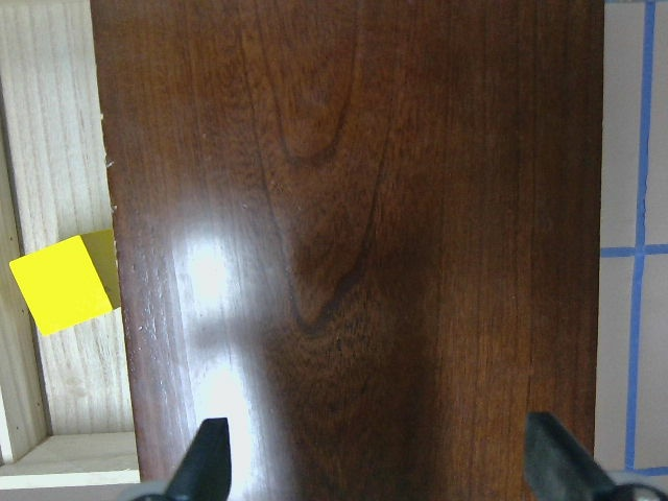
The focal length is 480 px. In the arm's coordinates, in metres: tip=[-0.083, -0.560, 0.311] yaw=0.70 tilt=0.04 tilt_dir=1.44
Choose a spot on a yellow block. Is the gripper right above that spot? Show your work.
Yellow block: at (68, 279)
Going straight down, the gripper lands at: (355, 341)
Gap right in the image ≈ -0.172 m
Gap up in the image ≈ 0.033 m
Image right, in the arm's axes = (cos(yaw), sin(yaw)) = (cos(0.70), sin(0.70)) = (0.765, 0.644)
Image up, in the arm's axes = (-sin(yaw), cos(yaw)) = (-0.644, 0.765)
Move = gap right · image right + gap up · image up = -0.172 · (0.765, 0.644) + 0.033 · (-0.644, 0.765) = (-0.153, -0.086) m
Target = tip + move = (-0.083, -0.560) + (-0.153, -0.086) = (-0.236, -0.646) m
Length of the move = √((-0.153)² + (-0.086)²) = 0.176 m
Lined up (within 0.02 m)? 0.176 ≥ 0.02, so no
